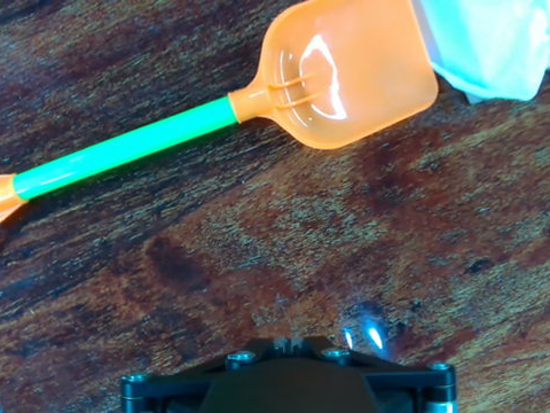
the spot at pixel (x=384, y=31) camera range: 35.3 centimeters
depth at the spot at pixel (x=487, y=295): 39.2 centimeters
straight-line distance the spot at pixel (x=105, y=130) to the spot at pixel (x=384, y=31): 21.7 centimeters
